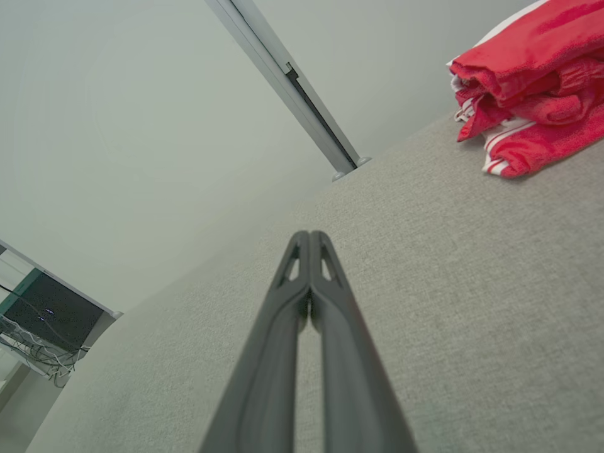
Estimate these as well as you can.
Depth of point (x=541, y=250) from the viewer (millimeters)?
177 millimeters
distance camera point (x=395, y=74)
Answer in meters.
0.601 meters
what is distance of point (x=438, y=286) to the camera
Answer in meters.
0.204 meters
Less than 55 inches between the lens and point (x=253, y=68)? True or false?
True
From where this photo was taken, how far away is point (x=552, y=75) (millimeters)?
200 millimeters
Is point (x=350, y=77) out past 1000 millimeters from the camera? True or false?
False
